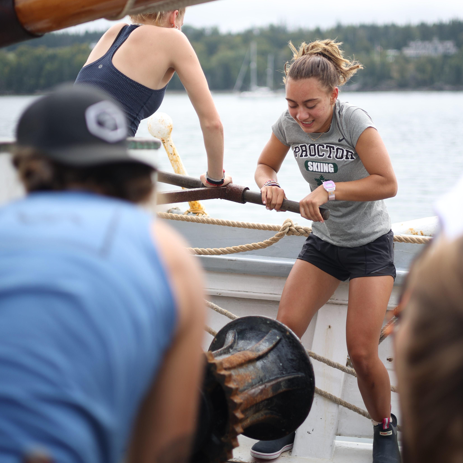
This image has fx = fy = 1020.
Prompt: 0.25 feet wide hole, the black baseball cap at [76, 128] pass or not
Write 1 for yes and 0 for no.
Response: 0

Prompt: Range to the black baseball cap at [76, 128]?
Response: 5.8 feet

